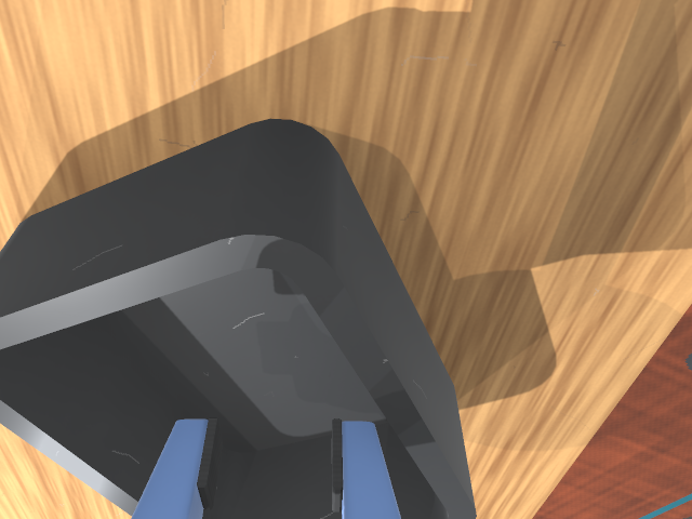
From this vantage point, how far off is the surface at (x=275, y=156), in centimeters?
10.2 cm
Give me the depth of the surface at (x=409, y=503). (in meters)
0.156 m
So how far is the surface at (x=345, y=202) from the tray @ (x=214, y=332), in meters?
0.060 m
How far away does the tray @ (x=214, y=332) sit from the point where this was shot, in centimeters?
15.0 cm
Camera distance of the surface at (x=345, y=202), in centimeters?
11.0 cm
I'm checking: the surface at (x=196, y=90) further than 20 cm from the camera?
Nope
